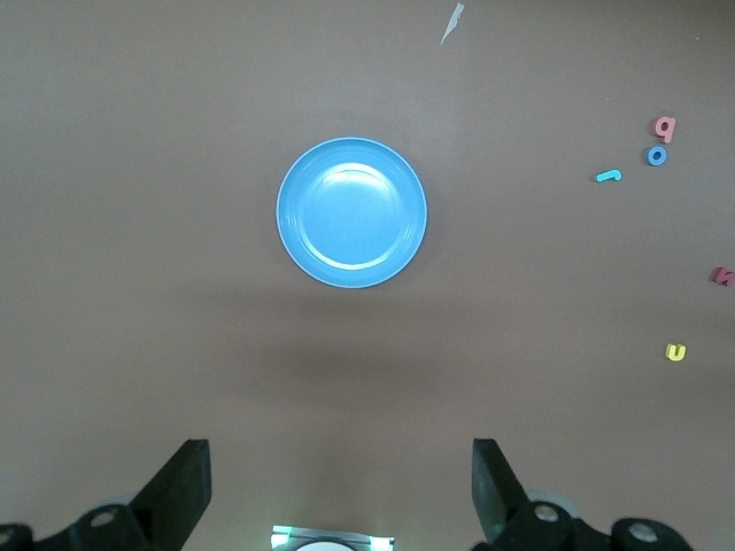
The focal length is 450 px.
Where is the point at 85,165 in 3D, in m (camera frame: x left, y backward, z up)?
(0.384, -0.593, 0.154)

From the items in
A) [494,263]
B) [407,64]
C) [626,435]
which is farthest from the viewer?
[626,435]

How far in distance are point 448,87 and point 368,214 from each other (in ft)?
0.642

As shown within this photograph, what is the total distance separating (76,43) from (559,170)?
2.146ft

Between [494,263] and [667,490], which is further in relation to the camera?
[667,490]

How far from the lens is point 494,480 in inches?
4.84

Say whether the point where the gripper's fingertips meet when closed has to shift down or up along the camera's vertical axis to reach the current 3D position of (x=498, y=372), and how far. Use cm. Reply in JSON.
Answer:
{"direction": "down", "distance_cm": 7.4}

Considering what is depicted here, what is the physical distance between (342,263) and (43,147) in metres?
0.428

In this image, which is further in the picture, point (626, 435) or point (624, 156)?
point (626, 435)

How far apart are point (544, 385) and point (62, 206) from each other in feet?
2.399

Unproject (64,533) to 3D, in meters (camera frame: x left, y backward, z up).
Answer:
(0.074, -0.106, -0.061)

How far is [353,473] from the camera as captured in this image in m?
0.686

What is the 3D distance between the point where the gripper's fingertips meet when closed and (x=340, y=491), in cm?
59.3

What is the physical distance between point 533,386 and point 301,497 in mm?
397

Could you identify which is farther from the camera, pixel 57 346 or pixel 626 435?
pixel 626 435

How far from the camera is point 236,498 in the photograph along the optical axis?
0.691 m

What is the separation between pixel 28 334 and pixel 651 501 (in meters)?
0.984

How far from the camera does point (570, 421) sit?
67.5cm

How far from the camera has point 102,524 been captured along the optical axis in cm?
10.1

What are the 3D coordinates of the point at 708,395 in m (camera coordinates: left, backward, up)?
(-0.514, -0.672, -0.176)

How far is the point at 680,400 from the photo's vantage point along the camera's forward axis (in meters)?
0.673

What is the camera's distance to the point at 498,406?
2.194 feet

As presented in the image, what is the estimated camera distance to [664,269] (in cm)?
63.4

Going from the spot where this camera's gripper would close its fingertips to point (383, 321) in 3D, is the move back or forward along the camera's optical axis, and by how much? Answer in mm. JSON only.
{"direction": "forward", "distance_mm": 477}

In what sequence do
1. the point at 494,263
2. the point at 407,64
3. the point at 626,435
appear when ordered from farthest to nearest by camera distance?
the point at 626,435 → the point at 494,263 → the point at 407,64

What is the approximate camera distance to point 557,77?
582mm

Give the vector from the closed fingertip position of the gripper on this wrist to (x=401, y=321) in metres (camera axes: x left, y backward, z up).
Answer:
(-0.054, -0.477, 0.002)
